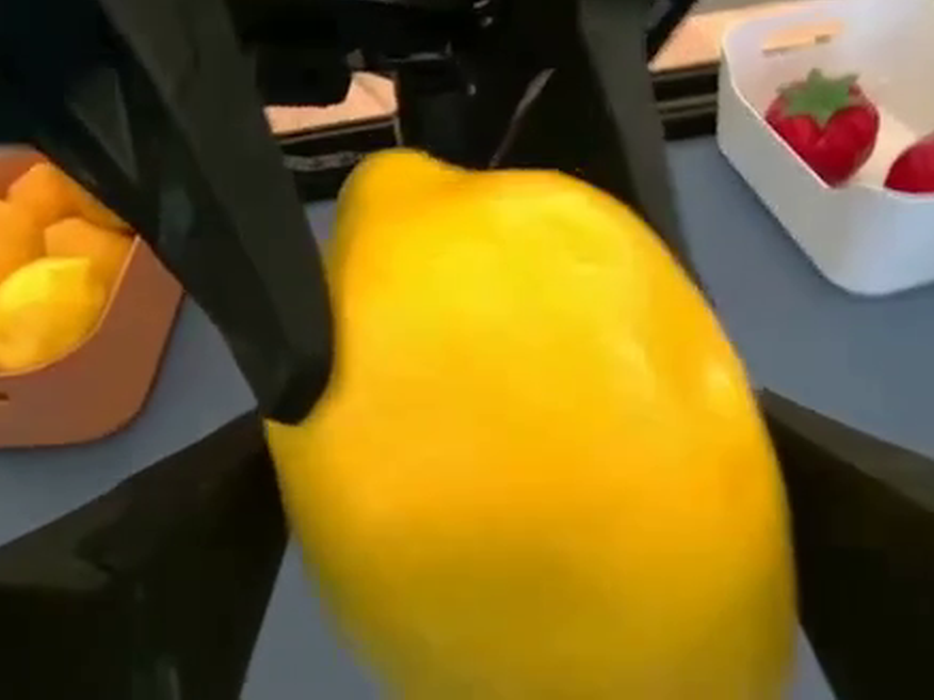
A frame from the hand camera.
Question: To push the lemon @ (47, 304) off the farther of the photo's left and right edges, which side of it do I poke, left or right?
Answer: left

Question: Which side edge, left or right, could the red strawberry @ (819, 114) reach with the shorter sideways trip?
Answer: right

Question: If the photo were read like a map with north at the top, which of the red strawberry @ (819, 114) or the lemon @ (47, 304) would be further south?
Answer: the lemon

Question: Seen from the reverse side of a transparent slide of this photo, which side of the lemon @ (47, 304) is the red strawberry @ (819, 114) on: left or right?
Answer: left

